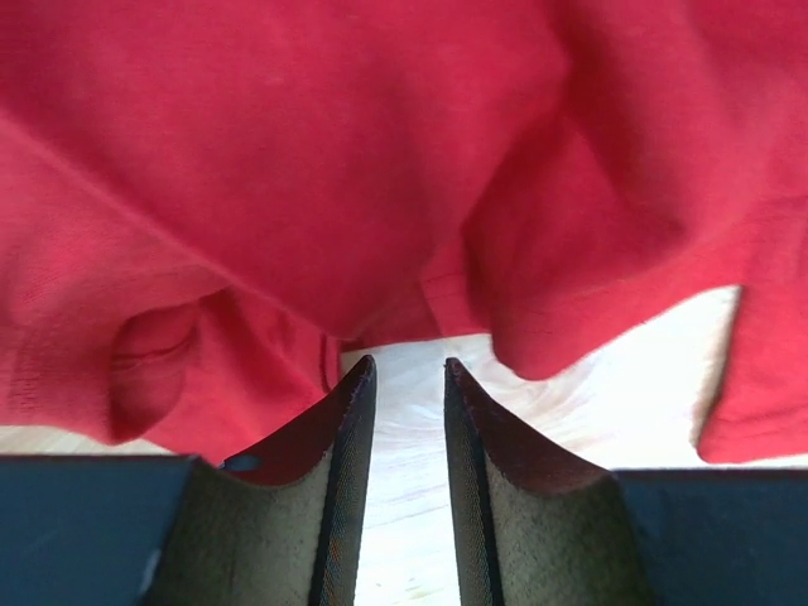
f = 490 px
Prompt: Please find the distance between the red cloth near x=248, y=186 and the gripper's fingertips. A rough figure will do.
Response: 0.08 meters

